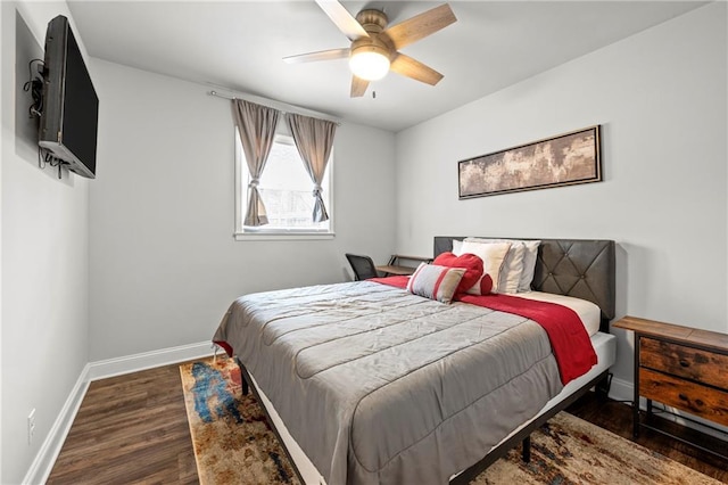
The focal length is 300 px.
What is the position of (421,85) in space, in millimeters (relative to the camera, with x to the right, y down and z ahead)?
(595, -1621, 3145)

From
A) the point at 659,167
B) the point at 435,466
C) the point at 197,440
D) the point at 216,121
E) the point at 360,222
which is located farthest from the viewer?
the point at 360,222

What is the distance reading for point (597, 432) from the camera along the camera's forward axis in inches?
76.9

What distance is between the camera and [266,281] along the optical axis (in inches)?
140

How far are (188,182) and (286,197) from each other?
41.9 inches

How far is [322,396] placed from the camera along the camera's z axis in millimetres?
1108

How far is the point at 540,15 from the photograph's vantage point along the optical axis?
83.9 inches

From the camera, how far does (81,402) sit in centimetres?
227

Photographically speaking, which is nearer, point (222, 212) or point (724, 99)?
point (724, 99)

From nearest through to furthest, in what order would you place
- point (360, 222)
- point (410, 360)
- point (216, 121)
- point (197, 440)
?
point (410, 360)
point (197, 440)
point (216, 121)
point (360, 222)

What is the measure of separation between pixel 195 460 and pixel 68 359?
127 centimetres

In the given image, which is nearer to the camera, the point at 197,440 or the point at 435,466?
the point at 435,466

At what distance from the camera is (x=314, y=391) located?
1155 mm

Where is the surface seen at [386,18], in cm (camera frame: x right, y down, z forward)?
(15, -156, 211)

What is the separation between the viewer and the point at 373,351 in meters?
1.37

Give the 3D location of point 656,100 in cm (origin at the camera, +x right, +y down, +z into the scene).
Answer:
(214, -103, 221)

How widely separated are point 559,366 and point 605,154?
1802 mm

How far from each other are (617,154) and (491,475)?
8.12 feet

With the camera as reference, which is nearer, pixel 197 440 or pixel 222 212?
pixel 197 440

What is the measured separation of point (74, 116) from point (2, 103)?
36cm

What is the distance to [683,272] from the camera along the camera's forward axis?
211 cm

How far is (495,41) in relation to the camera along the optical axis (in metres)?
2.42

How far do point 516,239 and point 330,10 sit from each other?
2538 mm
